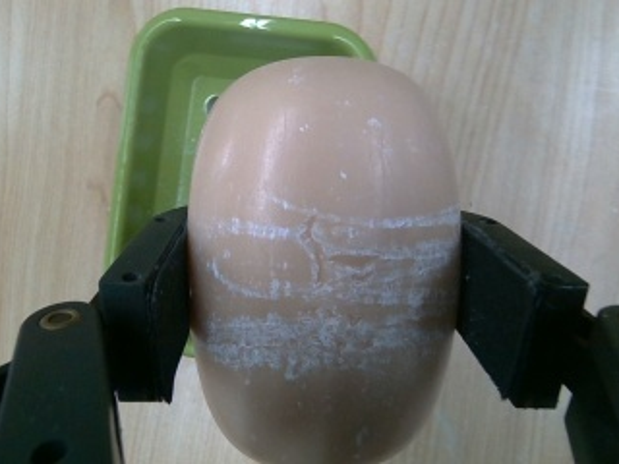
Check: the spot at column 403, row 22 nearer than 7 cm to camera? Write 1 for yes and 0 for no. 0
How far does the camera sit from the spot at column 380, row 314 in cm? Roughly 7.0 cm.
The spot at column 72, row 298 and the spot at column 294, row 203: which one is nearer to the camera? The spot at column 294, row 203.
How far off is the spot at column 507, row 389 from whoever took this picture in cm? Roughly 7.0 cm.
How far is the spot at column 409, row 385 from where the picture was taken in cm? Roughly 7.6 cm.
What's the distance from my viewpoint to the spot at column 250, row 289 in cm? Roughly 6.9 cm.
